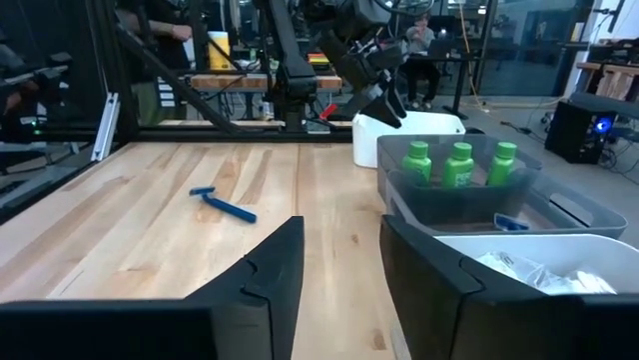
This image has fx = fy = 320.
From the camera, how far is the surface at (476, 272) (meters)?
It's roughly 0.067 meters from the lens.
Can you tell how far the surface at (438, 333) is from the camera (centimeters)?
Somewhere near 6.9 centimeters.
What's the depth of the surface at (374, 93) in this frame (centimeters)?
The camera is 50.4 centimeters from the surface at (374, 93).
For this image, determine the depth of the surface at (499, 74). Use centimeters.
Close to 433.8 centimeters.
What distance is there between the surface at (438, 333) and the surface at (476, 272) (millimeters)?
I get 15 millimeters.
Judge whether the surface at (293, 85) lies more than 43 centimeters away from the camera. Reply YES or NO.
YES.
